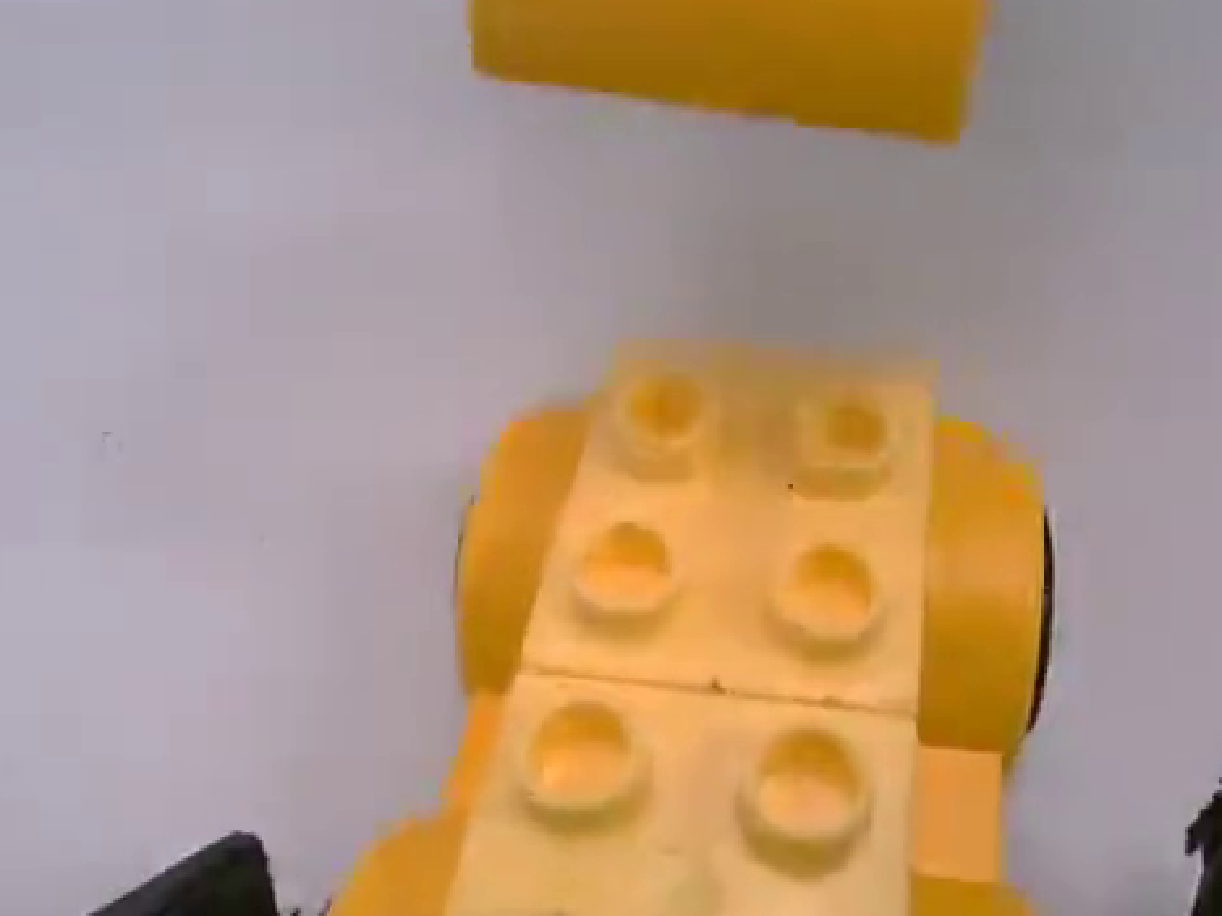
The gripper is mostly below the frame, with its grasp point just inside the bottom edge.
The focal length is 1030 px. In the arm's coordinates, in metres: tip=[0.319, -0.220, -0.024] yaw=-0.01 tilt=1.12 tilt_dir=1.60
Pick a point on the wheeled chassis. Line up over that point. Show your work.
Wheeled chassis: at (726, 692)
Going straight down, the gripper lands at: (736, 885)
Error right in the picture ≈ 0.002 m
Error up in the picture ≈ 0.007 m
Picture right, in the arm's axes = (cos(yaw), sin(yaw)) = (cos(-0.01), sin(-0.01)) = (1.000, -0.010)
Picture up, in the arm's axes = (-sin(yaw), cos(yaw)) = (0.010, 1.000)
Move = error right * picture right + error up * picture up = 0.002 * (1.000, -0.010) + 0.007 * (0.010, 1.000) = (0.002, 0.007) m
Goal = tip + move = (0.319, -0.220) + (0.002, 0.007) = (0.321, -0.213) m
Length of the move = sqrt(0.002^2 + 0.007^2) = 0.007 m
Lined up before moving (within 0.02 m)? 0.007 < 0.02, so yes
